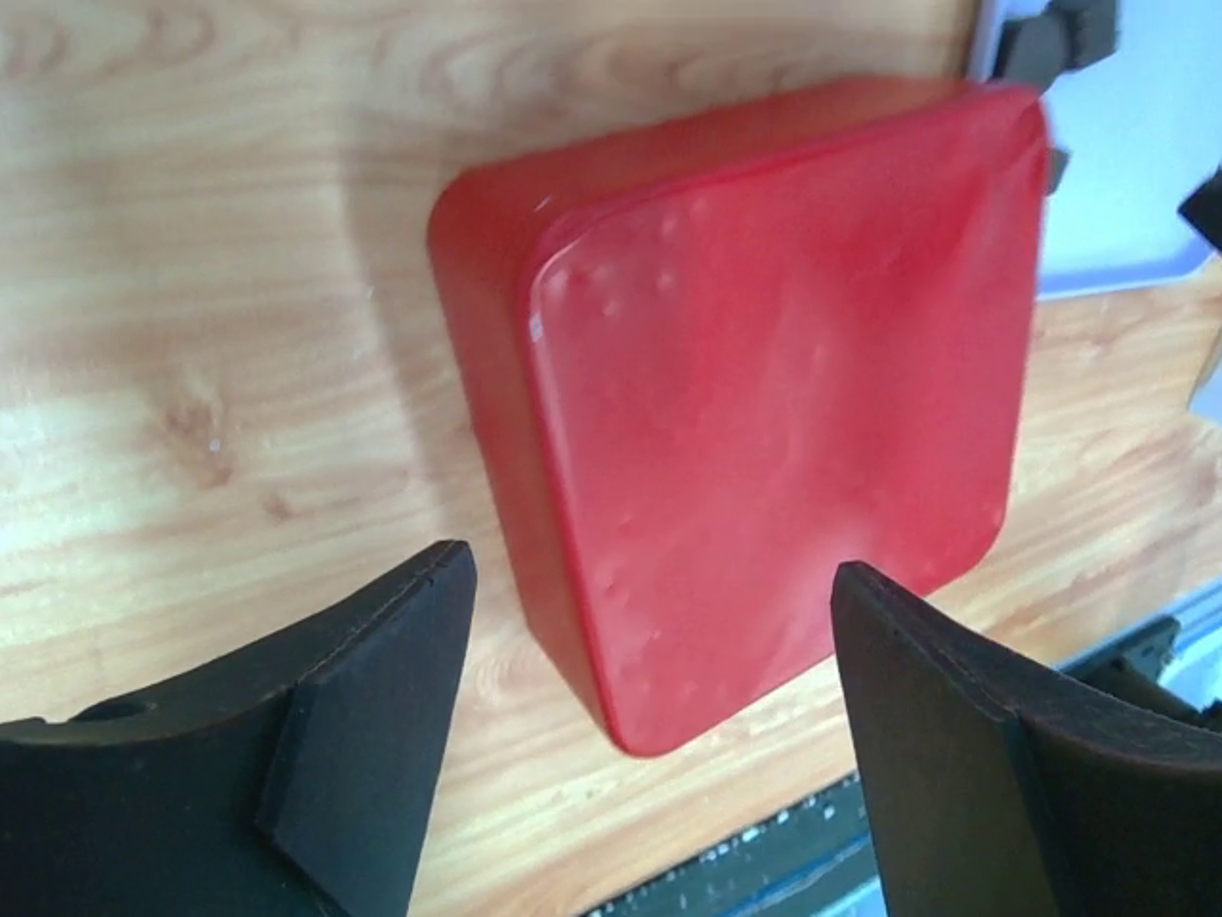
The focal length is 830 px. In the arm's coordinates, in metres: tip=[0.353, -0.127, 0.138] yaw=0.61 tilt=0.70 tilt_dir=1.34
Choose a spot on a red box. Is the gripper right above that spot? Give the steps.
Red box: at (737, 276)
Going straight down, the gripper lands at: (431, 375)
Offset right in the image ≈ 0.061 m
Offset up in the image ≈ 0.037 m
Image right, in the arm's axes = (cos(yaw), sin(yaw)) = (cos(0.61), sin(0.61)) = (0.820, 0.573)
Image up, in the arm's axes = (-sin(yaw), cos(yaw)) = (-0.573, 0.820)
Move = offset right × image right + offset up × image up = 0.061 × (0.820, 0.573) + 0.037 × (-0.573, 0.820) = (0.029, 0.065) m
Goal = tip + move = (0.353, -0.127) + (0.029, 0.065) = (0.382, -0.062) m
Distance to move = √(0.029² + 0.065²) = 0.071 m
Lined up (within 0.02 m)? 0.071 ≥ 0.02, so no
